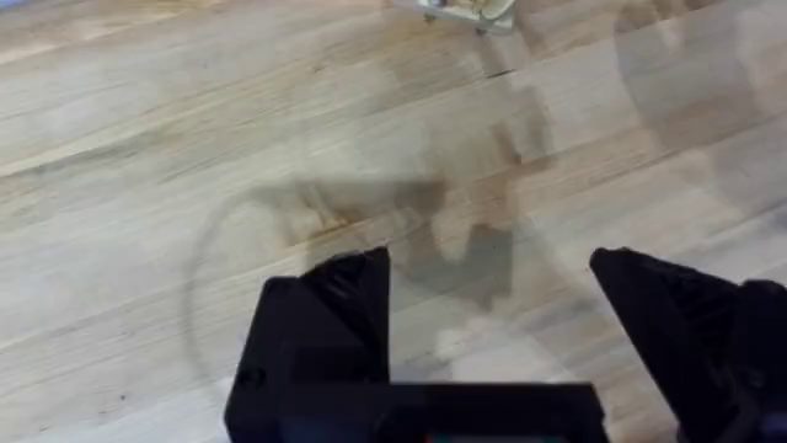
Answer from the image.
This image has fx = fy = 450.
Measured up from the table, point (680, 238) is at 0.0 cm.
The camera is 42.1 cm above the table.
